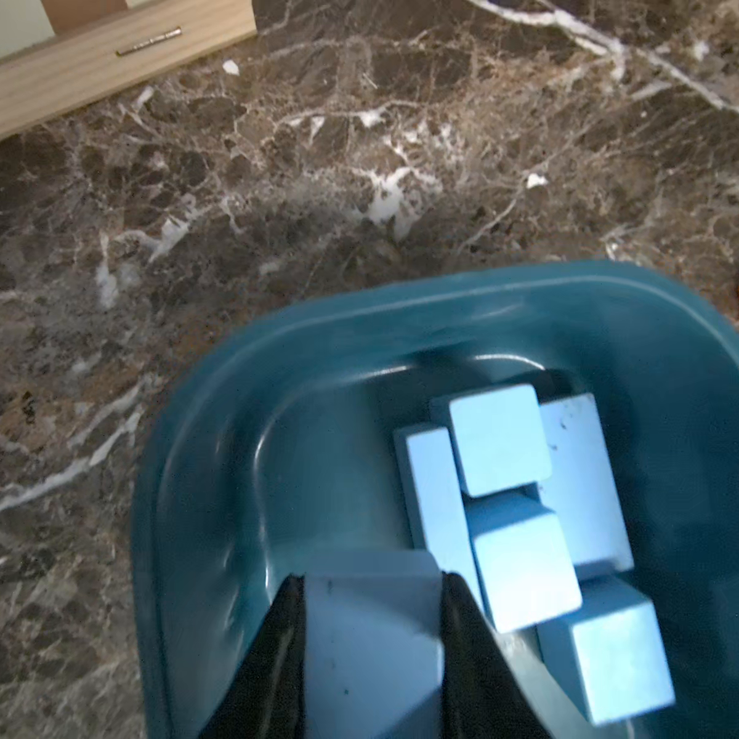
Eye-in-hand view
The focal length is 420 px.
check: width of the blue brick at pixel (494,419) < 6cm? Yes
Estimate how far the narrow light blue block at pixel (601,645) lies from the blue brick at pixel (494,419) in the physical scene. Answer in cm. 8cm
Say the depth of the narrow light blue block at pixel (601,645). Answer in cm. 13cm
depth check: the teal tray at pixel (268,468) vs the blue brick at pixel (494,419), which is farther The teal tray
